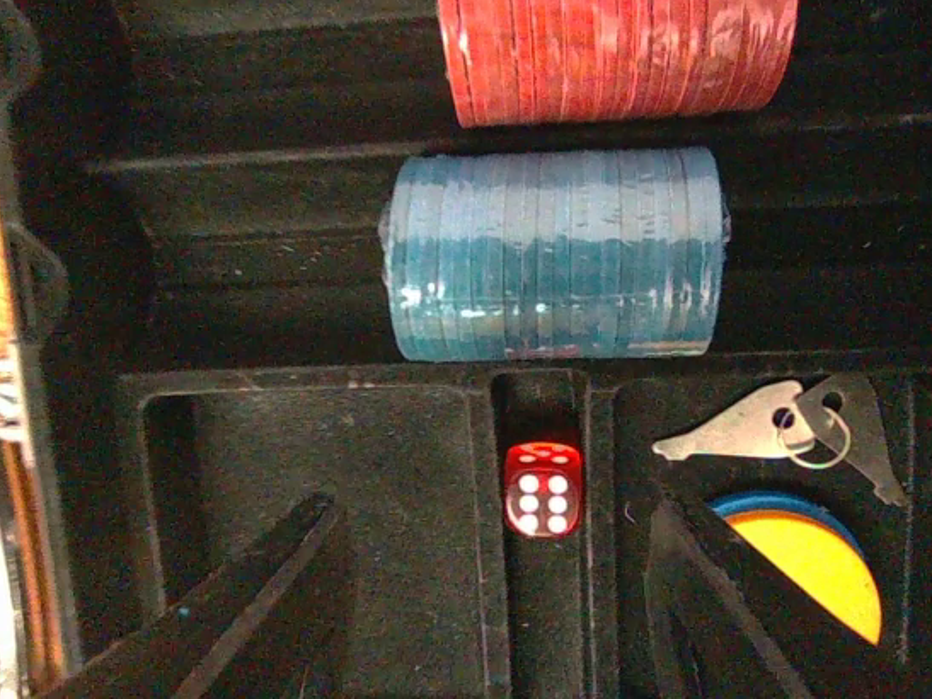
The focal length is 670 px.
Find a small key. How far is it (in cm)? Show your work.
Position in the image: (747, 430)
Edges: (653, 449), (799, 416)
Size in pixels = sqrt((799 - 653)^2 + (449 - 416)^2) = 150 px
Real size: about 3.3 cm
Depth = focal length * real size / size in pixels = 670 * 3.3 / 150 = 14.7 cm
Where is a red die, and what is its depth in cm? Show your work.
Position in the image: (542, 469)
Edges: (543, 442), (543, 536)
Size in pixels = 536 - 442 = 94 px
Real size: about 1.9 cm
Depth = focal length * real size / size in pixels = 670 * 1.9 / 94 = 13.5 cm
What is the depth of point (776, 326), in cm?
13.3
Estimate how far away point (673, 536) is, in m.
0.08
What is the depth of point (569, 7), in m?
0.10
